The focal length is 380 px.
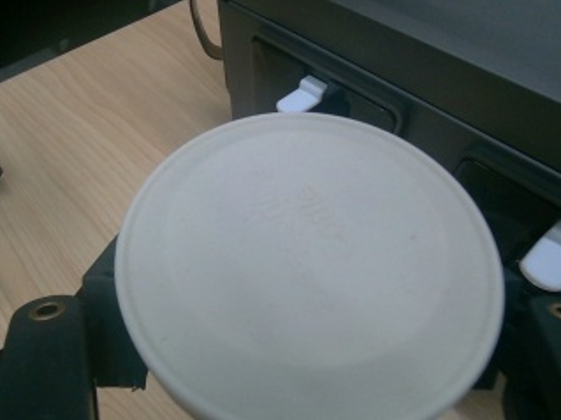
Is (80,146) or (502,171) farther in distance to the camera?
(80,146)

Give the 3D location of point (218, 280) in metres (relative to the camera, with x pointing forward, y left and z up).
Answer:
(0.064, 0.010, -0.012)

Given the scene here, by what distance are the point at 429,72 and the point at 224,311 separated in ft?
0.349

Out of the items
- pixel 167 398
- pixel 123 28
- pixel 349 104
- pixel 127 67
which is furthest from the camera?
pixel 123 28

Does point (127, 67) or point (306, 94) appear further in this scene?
point (127, 67)

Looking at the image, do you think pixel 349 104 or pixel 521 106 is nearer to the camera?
pixel 521 106

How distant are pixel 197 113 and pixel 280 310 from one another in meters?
0.279

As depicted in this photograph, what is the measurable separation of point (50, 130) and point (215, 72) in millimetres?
152

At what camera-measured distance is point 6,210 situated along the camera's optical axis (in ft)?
0.821

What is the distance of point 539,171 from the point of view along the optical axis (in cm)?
11.9

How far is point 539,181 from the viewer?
119 mm

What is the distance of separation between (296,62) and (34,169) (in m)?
0.223

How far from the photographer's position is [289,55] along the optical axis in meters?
0.167

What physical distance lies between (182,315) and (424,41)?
0.365 ft

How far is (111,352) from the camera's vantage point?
0.224 feet

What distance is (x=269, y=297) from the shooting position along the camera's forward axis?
62 mm

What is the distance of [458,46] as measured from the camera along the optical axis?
0.121 metres

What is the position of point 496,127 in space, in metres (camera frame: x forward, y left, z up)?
(0.122, -0.065, 0.025)

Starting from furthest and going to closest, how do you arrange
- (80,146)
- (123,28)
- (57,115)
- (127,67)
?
(123,28) → (127,67) → (57,115) → (80,146)

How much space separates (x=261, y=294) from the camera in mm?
63

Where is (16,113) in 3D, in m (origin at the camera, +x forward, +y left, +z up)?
(0.311, 0.229, 0.084)

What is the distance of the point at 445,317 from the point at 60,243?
0.790 ft

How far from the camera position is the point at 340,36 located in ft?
0.474
